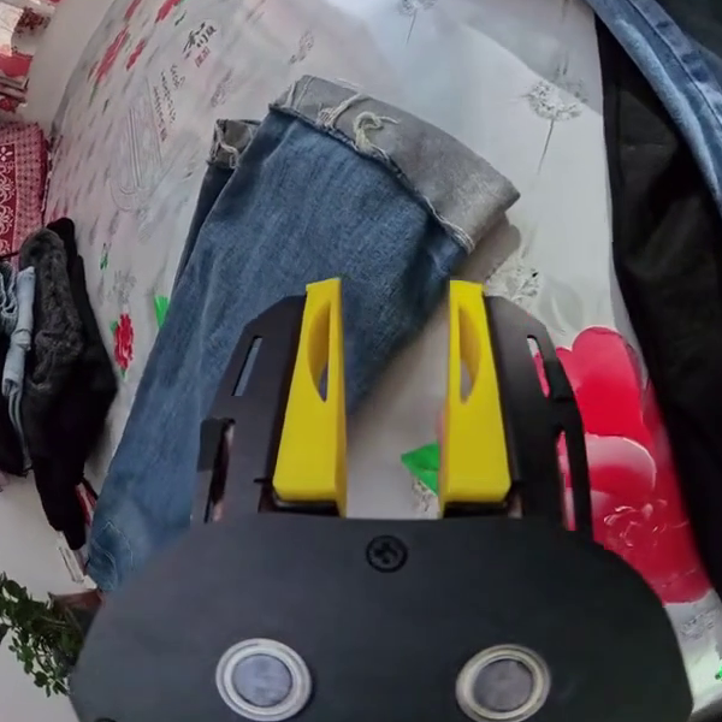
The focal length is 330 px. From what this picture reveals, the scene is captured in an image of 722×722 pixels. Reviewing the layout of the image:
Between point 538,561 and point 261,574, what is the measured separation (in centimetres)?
4.5

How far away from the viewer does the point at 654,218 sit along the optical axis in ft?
0.44

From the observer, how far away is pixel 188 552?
0.170 feet

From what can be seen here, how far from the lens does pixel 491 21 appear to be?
17.1 cm

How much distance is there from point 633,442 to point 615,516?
5.5cm

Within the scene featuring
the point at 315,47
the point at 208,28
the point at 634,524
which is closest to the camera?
the point at 634,524

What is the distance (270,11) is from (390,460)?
575 mm

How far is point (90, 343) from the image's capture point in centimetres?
53.9

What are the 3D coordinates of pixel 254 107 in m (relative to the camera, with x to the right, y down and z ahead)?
(-0.131, -0.289, 0.308)

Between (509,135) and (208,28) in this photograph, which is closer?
(509,135)

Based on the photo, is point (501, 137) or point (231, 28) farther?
point (231, 28)

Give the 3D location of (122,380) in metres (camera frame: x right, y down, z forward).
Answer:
(-0.426, 0.053, 0.523)

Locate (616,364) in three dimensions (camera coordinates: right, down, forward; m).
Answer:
(0.158, 0.009, 0.175)

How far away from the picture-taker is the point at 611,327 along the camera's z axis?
0.17 meters

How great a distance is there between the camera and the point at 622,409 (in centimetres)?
17.6

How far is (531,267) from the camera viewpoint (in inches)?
7.72

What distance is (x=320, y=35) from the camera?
10.00 inches

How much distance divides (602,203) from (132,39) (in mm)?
1302

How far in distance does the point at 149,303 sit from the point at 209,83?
1.134 ft

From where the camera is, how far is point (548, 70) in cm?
16.1

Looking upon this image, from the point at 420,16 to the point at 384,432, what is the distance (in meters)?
0.38

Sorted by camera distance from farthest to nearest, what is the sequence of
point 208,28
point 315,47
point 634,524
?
point 208,28
point 315,47
point 634,524
